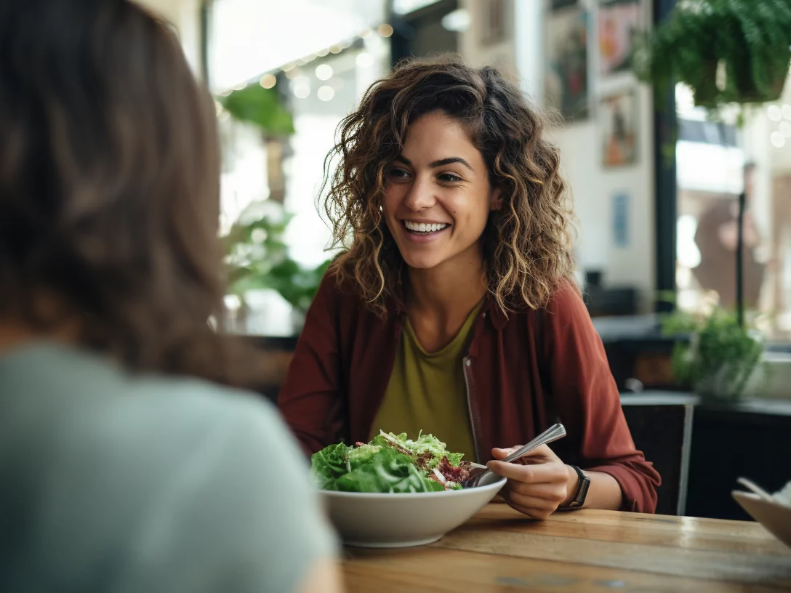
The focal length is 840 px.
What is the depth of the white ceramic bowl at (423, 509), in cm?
104.4
